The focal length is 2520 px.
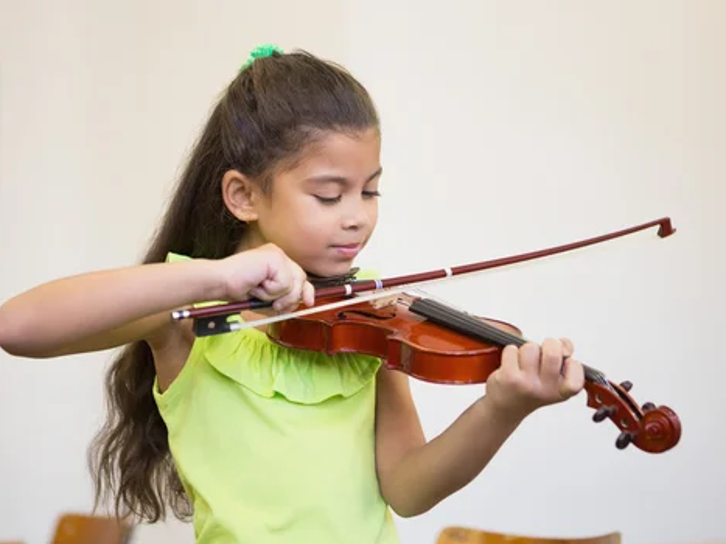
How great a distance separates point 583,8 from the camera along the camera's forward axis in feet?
23.3

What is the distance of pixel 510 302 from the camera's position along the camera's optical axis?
681 centimetres

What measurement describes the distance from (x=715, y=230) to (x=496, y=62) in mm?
1017

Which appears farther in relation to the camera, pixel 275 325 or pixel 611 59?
pixel 611 59

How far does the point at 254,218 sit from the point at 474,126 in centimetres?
370

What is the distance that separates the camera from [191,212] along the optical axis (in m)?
3.46

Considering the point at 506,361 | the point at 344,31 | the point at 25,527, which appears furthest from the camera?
the point at 25,527

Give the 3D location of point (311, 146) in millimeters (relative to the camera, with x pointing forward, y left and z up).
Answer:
(3053, 62, 152)

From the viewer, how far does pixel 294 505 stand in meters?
2.84

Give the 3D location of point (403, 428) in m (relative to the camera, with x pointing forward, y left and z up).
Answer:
(3.11, -0.05, -0.19)

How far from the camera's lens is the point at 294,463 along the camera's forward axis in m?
2.87

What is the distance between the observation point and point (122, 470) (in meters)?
3.53

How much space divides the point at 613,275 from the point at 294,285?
4.53m

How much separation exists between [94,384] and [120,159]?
0.78 metres

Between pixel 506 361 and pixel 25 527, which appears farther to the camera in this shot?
pixel 25 527

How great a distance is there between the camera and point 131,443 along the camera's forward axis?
3.49 m

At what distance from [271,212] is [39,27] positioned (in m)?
5.84

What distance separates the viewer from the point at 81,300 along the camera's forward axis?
8.47 feet

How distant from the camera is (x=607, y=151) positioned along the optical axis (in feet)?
23.4

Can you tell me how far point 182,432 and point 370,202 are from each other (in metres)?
0.36

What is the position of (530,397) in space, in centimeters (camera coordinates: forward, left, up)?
(258, -17, -13)

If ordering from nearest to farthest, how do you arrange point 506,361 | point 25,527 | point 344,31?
point 506,361 → point 344,31 → point 25,527

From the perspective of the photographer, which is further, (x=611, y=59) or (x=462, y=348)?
(x=611, y=59)
